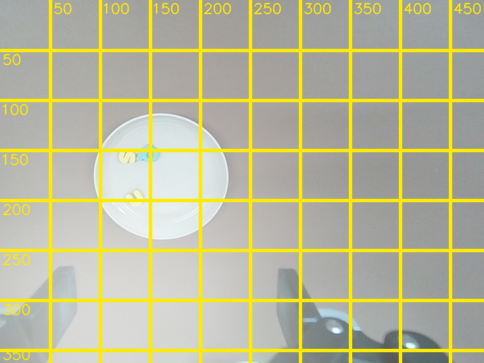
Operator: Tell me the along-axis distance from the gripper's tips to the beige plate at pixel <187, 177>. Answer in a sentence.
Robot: Projected onto the approach axis, the distance from the fingertips to the beige plate at pixel <187, 177> comes to 0.365 meters.
